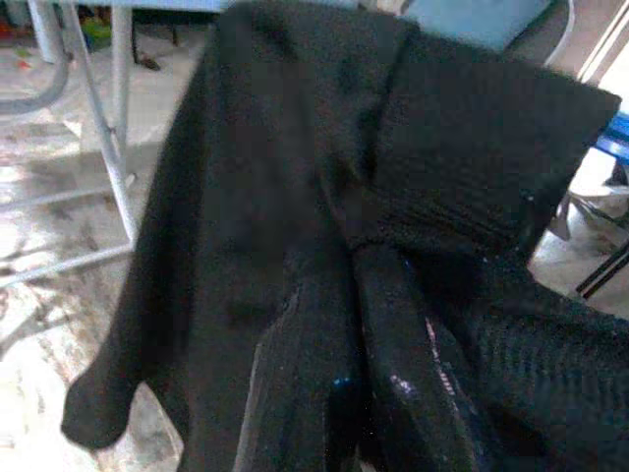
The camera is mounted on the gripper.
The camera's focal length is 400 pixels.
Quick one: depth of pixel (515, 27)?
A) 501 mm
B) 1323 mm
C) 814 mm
C
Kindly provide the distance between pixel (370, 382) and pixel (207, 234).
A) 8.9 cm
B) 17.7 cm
A
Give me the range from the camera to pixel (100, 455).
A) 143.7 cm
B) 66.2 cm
B
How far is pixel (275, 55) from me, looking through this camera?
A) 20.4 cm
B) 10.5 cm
B
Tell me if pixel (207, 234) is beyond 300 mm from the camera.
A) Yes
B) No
B
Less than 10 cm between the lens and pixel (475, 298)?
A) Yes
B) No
A
